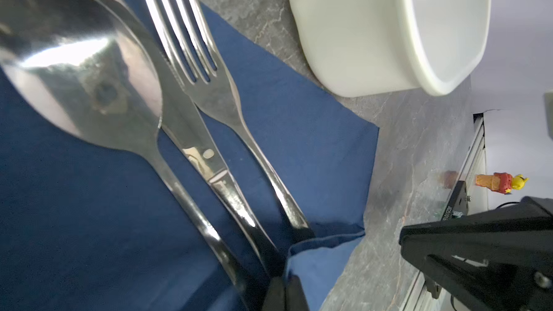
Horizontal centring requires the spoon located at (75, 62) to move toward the right.
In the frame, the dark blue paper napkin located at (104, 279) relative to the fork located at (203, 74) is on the left.
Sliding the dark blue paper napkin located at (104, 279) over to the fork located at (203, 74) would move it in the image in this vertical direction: up.
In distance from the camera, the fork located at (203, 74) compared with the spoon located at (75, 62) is farther.
